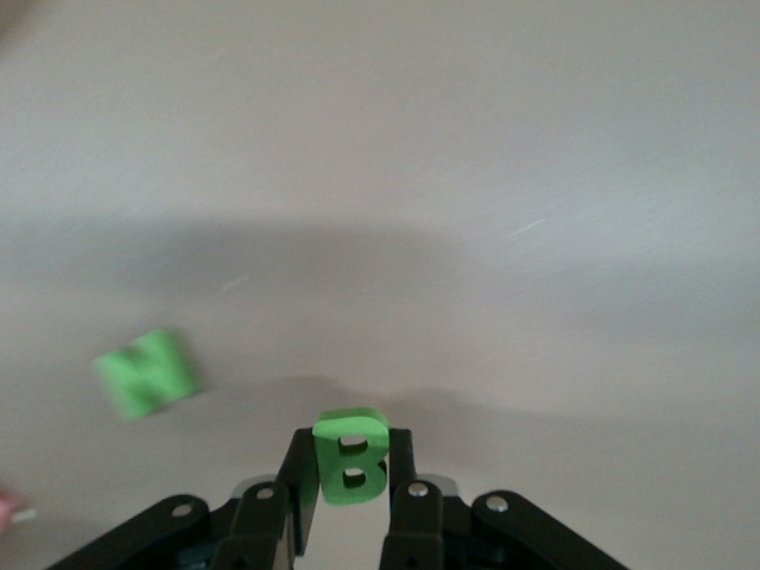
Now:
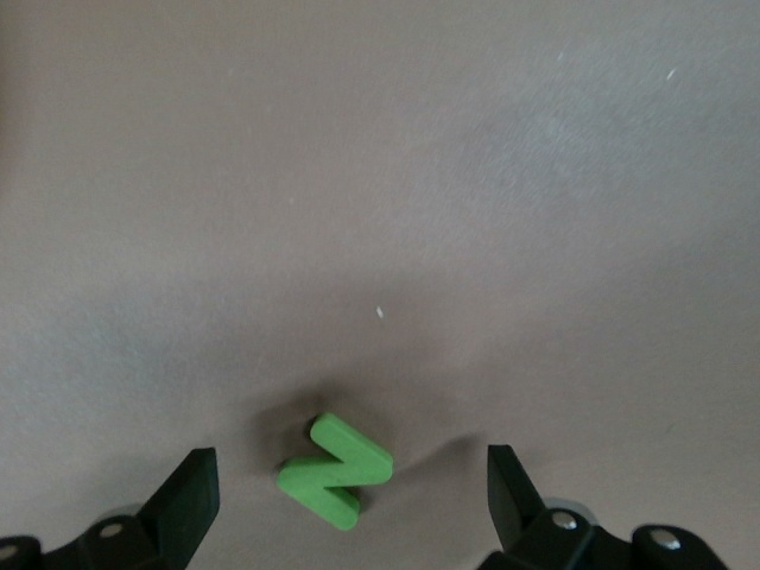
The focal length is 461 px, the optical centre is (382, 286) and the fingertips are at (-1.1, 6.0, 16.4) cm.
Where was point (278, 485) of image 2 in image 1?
[91, 364]
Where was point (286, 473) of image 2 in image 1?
[102, 358]
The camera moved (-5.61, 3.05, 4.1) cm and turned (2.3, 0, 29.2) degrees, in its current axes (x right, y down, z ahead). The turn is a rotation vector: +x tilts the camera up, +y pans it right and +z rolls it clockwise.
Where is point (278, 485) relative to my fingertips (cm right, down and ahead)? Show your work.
In image 1: (91, 364)
Lens distortion: small
Without the rotation = (91, 364) rotated by (-2.3, 0, -29.2) degrees = (168, 517)
Shift in x = 168 - 278 = -110 px
Pixels from centre = 168 - 382 = -214 px
Depth = (focal length * move right - pixels from centre * move ahead) / shift = (461 * (-5.61) - (-214) * 4.1) / (-110) = (-2586.21 - (-877.4)) / (-110) = -1708.81 / (-110) = 15.5 cm
Right of the camera = (x - centre x) * depth / focal length = (278 - 382) * 15.5 / 461 = -3.5 cm
Down from the camera = (y - centre y) * depth / focal length = (485 - 286) * 15.5 / 461 = 6.7 cm
Offset = (right, down, depth) - fingertips = (-3.5, 6.7, 15.5) - (-1.1, 6.0, 16.4) = (-2.4, 0.7, -0.9) cm
Between the fingers? maybe
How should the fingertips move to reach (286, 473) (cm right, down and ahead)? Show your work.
In image 1: (102, 358)
Lens distortion: small
Without the rotation = (102, 358) rotated by (-2.3, 0, -29.2) degrees = (175, 506)
Shift in x = 175 - 286 = -111 px
Pixels from centre = 175 - 382 = -207 px
Depth = (focal length * move right - pixels from centre * move ahead) / shift = (461 * (-5.61) - (-207) * 4.1) / (-111) = (-2586.21 - (-848.7)) / (-111) = -1737.51 / (-111) = 15.7 cm
Right of the camera = (x - centre x) * depth / focal length = (286 - 382) * 15.7 / 461 = -3.3 cm
Down from the camera = (y - centre y) * depth / focal length = (473 - 286) * 15.7 / 461 = 6.4 cm
Offset = (right, down, depth) - fingertips = (-3.3, 6.4, 15.7) - (-1.1, 6.0, 16.4) = (-2.2, 0.4, -0.7) cm
Between the fingers? maybe
